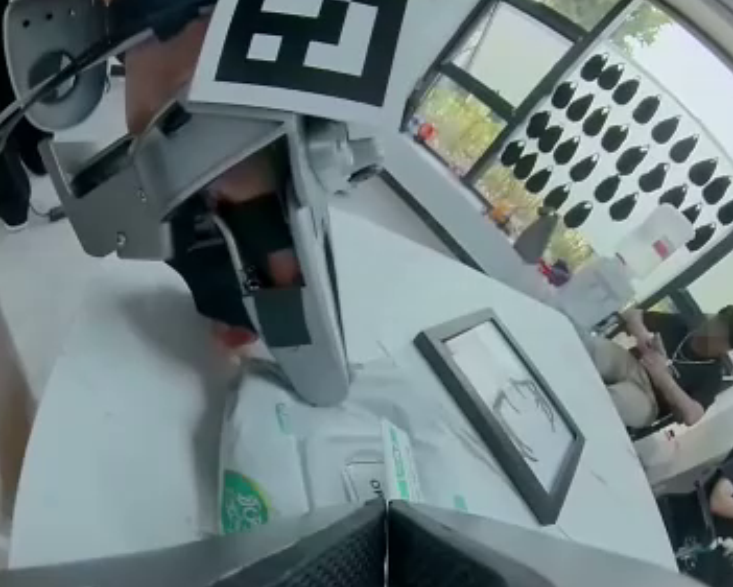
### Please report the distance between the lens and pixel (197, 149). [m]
~0.11 meters

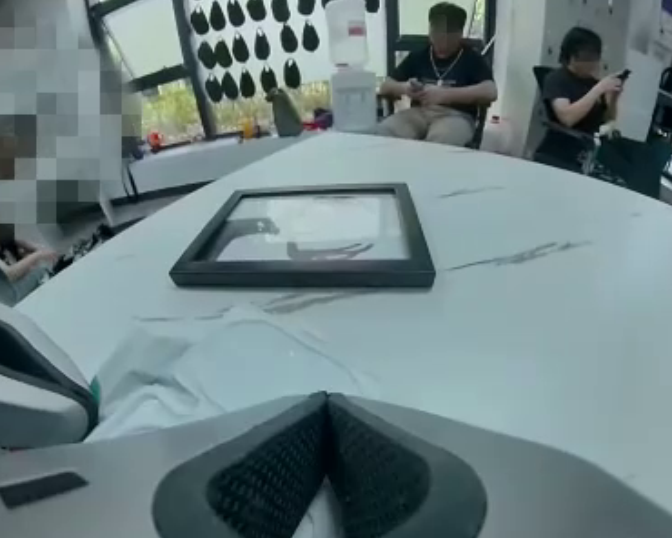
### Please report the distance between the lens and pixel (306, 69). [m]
~2.02 meters

